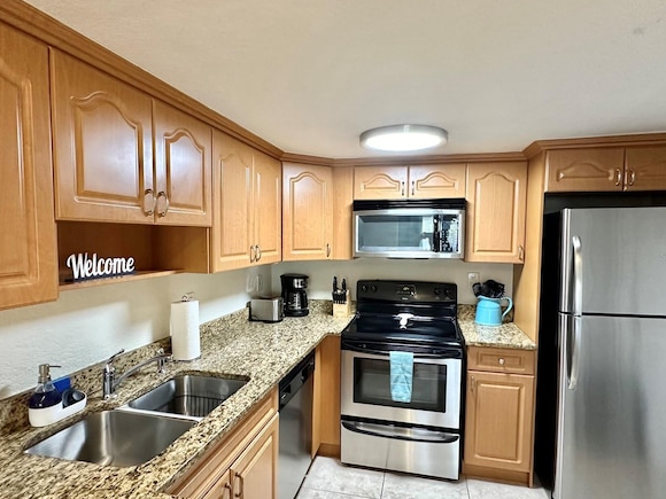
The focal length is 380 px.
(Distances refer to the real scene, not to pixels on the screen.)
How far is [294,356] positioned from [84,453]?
0.95 m

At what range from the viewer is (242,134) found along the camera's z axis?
2055 mm

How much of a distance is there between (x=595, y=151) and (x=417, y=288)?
1.42 m

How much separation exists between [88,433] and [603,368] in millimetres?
2390

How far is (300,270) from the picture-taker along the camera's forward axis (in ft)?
10.4

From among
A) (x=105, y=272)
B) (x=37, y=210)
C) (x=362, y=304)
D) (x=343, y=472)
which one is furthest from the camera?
(x=362, y=304)

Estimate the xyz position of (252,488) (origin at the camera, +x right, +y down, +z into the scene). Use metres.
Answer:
(-0.33, 0.99, 1.53)

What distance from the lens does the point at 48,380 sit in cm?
129

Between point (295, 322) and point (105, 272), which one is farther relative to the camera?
point (295, 322)

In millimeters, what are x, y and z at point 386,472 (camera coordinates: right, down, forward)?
(349, 1455, 2419)

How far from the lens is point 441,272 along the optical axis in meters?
2.91

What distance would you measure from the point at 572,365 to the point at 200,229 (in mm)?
2062

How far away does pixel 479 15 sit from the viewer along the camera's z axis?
3.18 feet

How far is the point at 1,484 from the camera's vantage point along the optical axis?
97cm

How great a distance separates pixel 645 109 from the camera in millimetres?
1630

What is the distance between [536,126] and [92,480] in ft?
7.39

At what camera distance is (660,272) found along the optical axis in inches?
73.2

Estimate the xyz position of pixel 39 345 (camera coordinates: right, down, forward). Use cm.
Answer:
(-106, 35, 136)

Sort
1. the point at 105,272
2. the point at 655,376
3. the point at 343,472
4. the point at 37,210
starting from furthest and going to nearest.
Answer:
the point at 343,472 > the point at 655,376 > the point at 105,272 > the point at 37,210

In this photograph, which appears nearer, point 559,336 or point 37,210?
point 37,210

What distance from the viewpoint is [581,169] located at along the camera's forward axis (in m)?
2.13

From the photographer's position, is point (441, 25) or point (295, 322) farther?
point (295, 322)

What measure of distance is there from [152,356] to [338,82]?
1.53m
